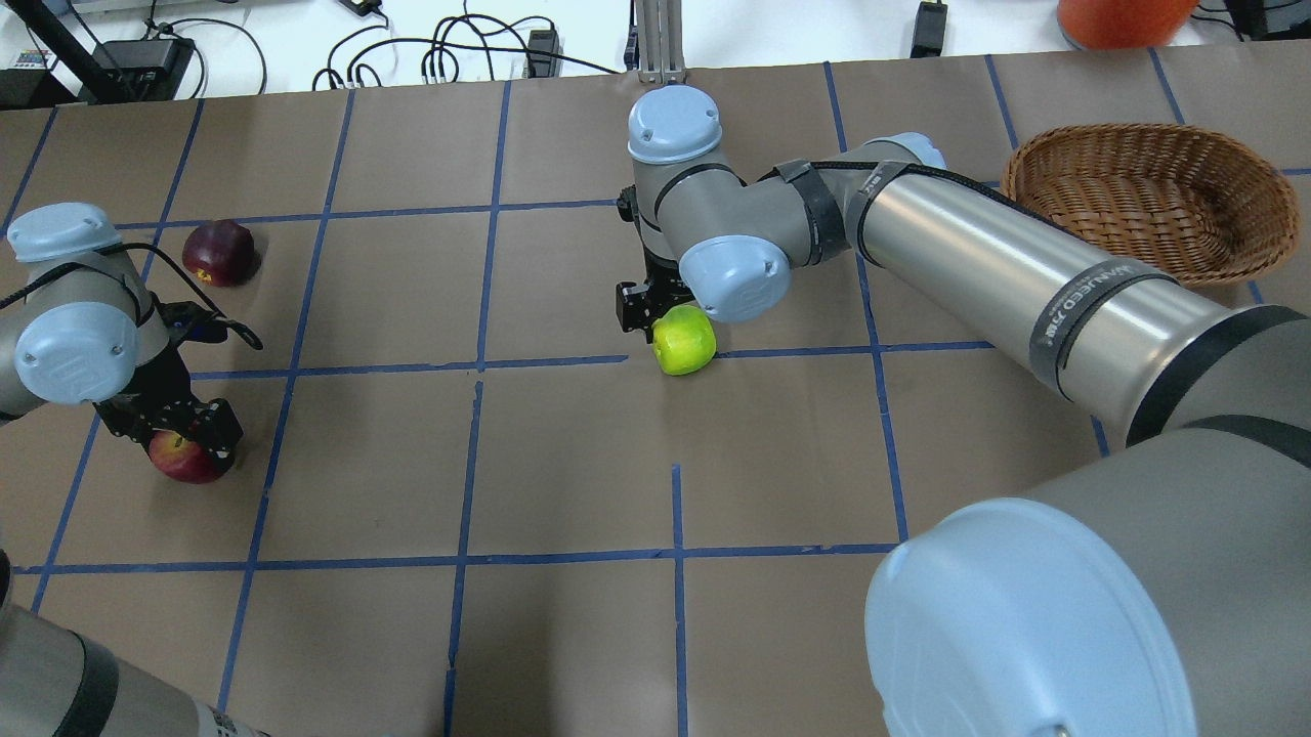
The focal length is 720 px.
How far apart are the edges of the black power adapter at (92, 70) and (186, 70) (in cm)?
14.9
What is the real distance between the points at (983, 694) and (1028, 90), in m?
1.06
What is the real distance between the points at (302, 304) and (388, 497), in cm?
30.7
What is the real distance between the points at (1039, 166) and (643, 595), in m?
0.73
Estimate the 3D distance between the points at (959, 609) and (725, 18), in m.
1.21
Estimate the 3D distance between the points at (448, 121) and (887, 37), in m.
0.73
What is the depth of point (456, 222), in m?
0.99
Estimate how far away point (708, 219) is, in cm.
54.3
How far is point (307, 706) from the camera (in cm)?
74.3
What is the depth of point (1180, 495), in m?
0.23
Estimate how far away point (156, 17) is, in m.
1.30
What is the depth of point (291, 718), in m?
0.74
